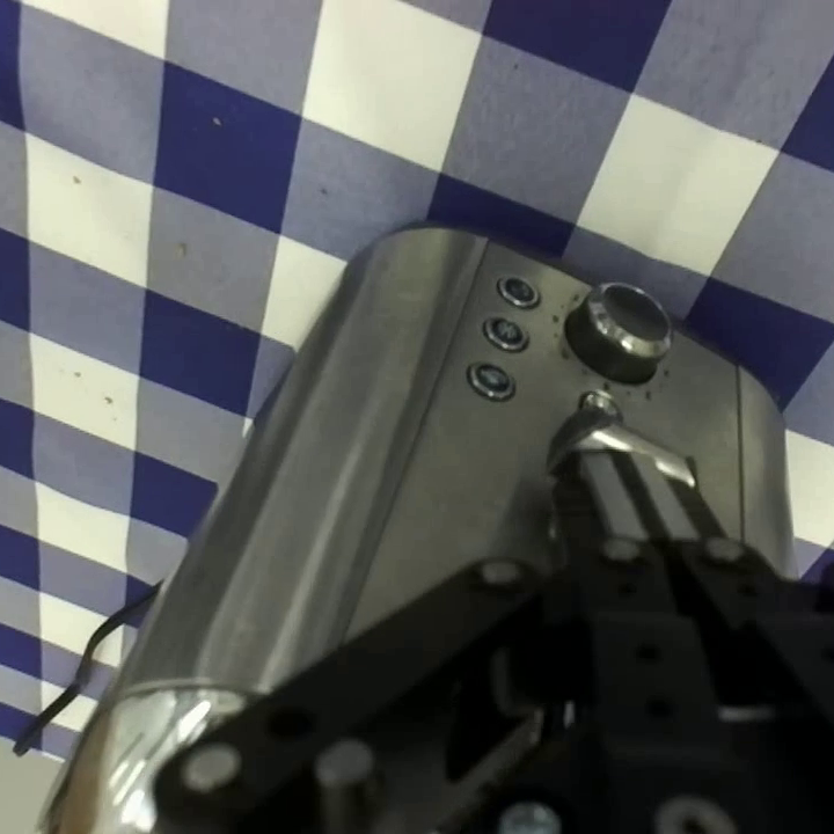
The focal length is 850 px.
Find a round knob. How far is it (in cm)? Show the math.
Pixel: (616, 328)
Edges: (578, 306), (662, 357)
Apparent size = √((662 − 578)² + (357 − 306)²) = 98 px
Real size ≈ 2.5 cm
Distance from the camera = focal length × real size ÷ apparent size = 850 × 2.5 ÷ 98 = 21.7 cm
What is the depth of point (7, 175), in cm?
28.7
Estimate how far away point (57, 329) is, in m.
0.32
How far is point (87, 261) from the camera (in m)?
0.30
